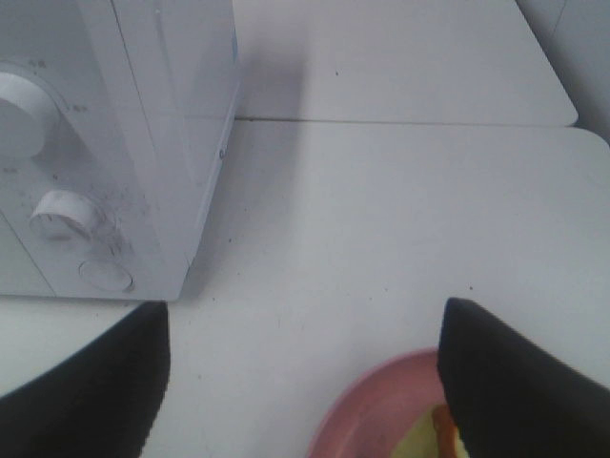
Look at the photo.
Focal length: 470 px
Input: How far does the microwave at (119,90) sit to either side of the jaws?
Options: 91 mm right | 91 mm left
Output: 91 mm left
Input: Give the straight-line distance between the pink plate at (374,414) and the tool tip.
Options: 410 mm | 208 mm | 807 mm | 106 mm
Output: 208 mm
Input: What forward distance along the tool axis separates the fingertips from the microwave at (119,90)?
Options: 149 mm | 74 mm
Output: 149 mm
